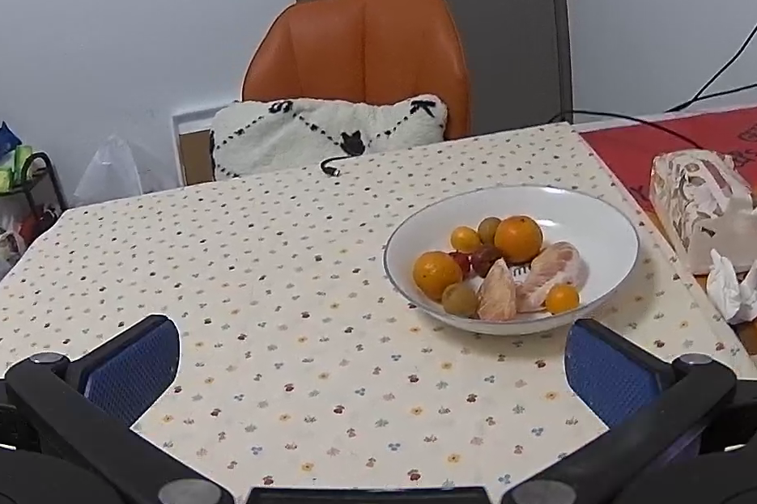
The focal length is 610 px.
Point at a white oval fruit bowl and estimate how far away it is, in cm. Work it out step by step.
Position in the image: (601, 231)
Edge pixels: (384, 260), (636, 260)
Size in the image = 636 − 384 = 252 px
Actual size ≈ 19.7 cm
Depth = focal length × actual size ÷ size in the image = 610 × 19.7 ÷ 252 = 47.7 cm
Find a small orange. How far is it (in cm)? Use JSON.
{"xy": [564, 298], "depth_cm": 40.8}
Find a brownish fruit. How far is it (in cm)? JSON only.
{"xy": [461, 301], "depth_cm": 42.7}
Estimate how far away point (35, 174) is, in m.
1.869
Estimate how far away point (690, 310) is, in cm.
39.4
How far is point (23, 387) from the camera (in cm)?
7.5
